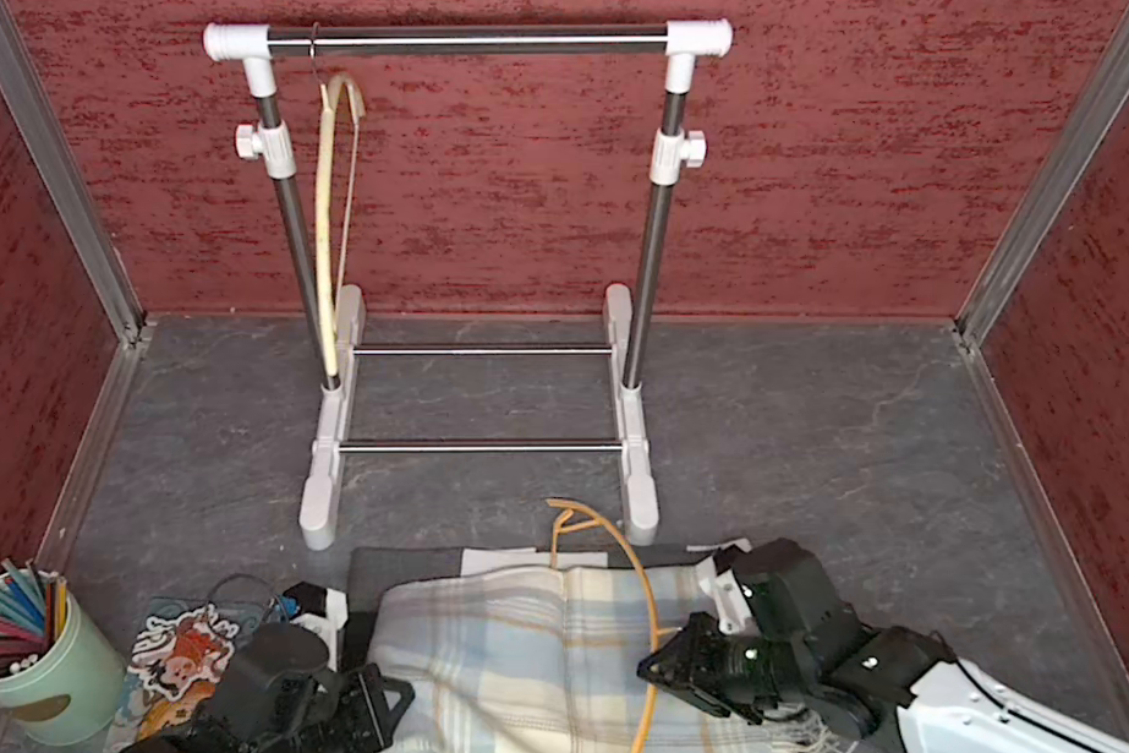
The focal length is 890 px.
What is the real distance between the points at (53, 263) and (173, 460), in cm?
28.2
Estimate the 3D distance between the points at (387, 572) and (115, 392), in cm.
50.4
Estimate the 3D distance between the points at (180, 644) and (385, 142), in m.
0.61
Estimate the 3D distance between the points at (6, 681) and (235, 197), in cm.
62.0
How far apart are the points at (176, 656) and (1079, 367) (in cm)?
107.3
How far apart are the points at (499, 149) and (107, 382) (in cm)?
63.2
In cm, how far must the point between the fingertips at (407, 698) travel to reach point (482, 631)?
11.3
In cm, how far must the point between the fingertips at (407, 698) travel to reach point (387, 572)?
20.9
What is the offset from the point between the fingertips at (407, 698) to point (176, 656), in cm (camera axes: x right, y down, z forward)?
-25.2, -0.2, 12.1
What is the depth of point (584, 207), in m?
1.12
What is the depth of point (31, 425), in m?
1.03
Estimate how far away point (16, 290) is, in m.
1.00
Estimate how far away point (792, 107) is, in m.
1.02
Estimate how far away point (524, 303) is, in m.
1.26
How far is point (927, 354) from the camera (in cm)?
120.2
